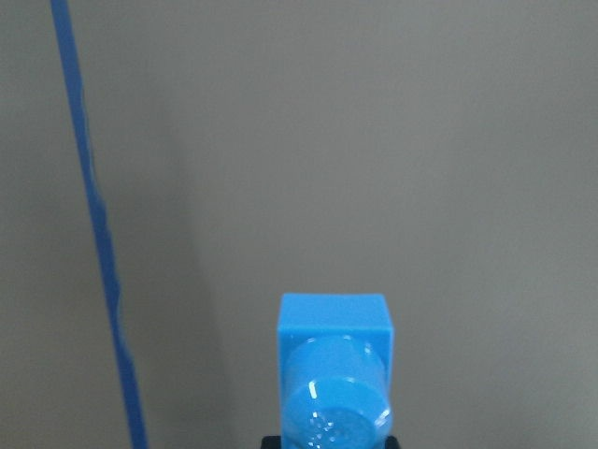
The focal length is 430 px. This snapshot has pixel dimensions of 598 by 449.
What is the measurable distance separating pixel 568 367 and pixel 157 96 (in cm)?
29.8

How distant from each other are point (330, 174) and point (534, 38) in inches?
5.78

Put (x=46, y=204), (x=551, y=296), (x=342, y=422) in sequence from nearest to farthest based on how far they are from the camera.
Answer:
(x=342, y=422) < (x=46, y=204) < (x=551, y=296)

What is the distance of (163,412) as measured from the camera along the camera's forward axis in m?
0.26

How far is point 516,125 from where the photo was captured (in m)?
0.26

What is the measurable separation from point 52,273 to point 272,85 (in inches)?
6.49

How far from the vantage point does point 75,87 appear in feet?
0.79

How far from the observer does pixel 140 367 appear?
252 mm

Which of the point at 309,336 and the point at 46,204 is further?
the point at 46,204

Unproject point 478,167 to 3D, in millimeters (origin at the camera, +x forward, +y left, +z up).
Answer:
(259, -107, 35)

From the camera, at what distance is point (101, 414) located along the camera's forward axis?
0.834 ft

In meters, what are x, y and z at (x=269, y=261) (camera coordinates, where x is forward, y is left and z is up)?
(0.255, 0.018, -0.020)

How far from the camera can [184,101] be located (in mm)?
246

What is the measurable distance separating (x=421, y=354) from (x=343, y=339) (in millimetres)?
157

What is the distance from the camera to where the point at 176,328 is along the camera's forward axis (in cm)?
25.3

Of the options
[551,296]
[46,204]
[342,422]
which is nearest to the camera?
[342,422]

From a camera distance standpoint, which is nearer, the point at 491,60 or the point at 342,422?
the point at 342,422

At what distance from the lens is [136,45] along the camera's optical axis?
0.794ft

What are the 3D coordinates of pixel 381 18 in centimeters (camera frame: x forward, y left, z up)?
(25.0, -4.7, 12.0)

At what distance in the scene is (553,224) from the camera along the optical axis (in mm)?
265

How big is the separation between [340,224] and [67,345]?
0.17m

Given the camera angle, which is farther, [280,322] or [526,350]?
[526,350]

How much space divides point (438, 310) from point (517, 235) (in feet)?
0.22
